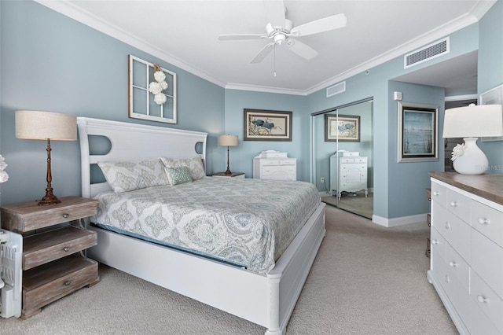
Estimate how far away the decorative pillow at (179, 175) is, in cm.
297.1
